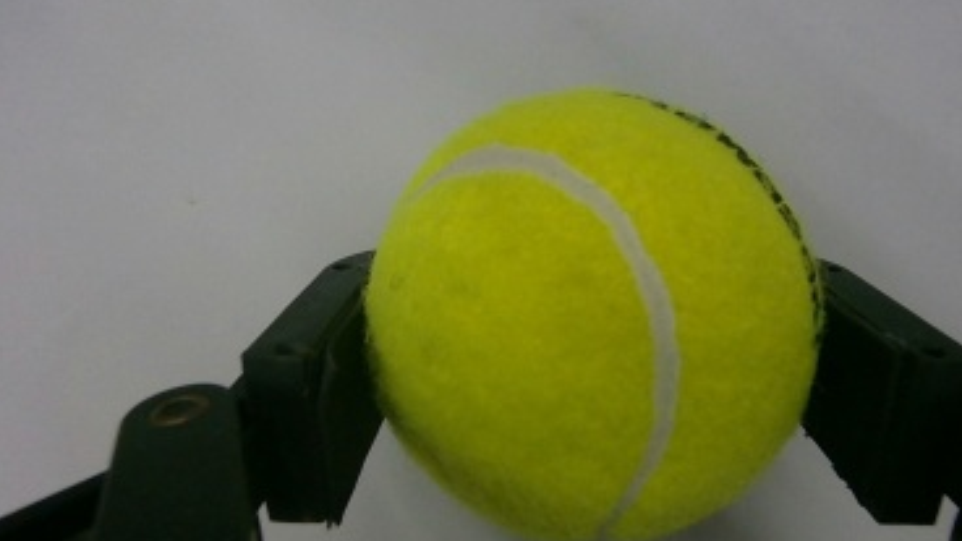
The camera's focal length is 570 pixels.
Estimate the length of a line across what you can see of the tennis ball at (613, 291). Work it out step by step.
Physical size ~ 5.7 cm
Endpoints: (447, 488), (736, 147)
Apparent size = sqrt((736 - 447)**2 + (488 - 147)**2) = 447 px
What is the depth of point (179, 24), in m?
0.148
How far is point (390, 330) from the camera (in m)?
0.072
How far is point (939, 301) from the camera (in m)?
0.124
